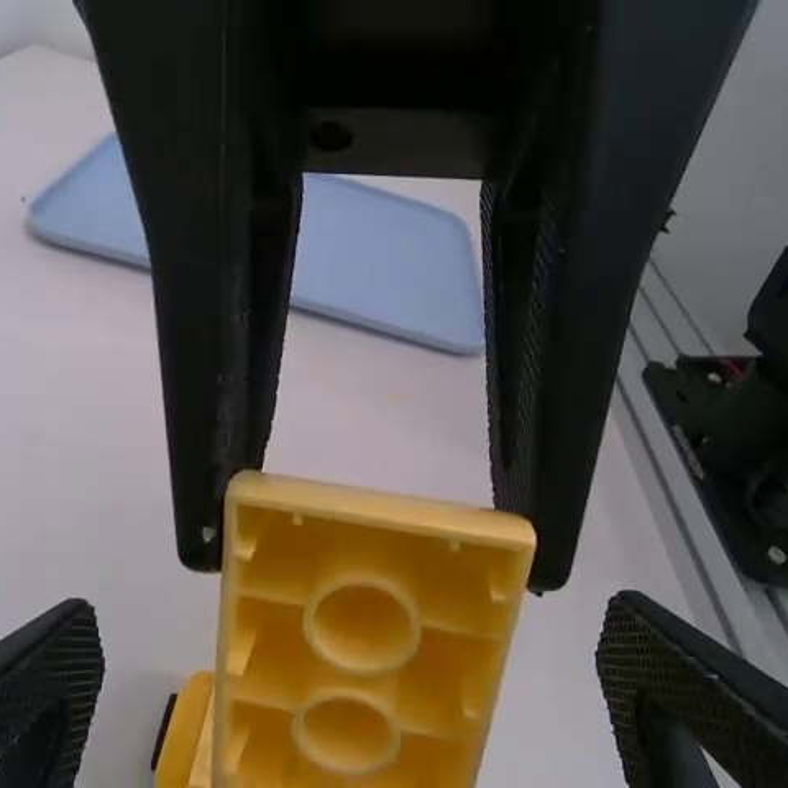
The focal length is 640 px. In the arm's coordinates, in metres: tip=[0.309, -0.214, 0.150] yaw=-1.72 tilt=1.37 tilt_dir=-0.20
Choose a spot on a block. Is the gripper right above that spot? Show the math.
Block: at (363, 631)
Spot straight below the gripper: below the image
Error right in the image ≈ -0.003 m
Error up in the image ≈ -0.013 m (measured in the arm's xy plane; from this camera angle, the point appears above the landing spot)
Image right, in the arm's axes = (cos(yaw), sin(yaw)) = (cos(-1.72), sin(-1.72)) = (-0.149, -0.989)
Image up, in the arm's axes = (-sin(yaw), cos(yaw)) = (0.989, -0.149)
Move = error right * image right + error up * image up = -0.003 * (-0.149, -0.989) + (-0.013) * (0.989, -0.149) = (-0.012, 0.005) m
Goal = tip + move = (0.309, -0.214) + (-0.012, 0.005) = (0.297, -0.209) m
Distance to move = sqrt((-0.012)^2 + 0.005^2) = 0.013 m
Lined up (within 0.02 m)? 0.013 < 0.02, so yes
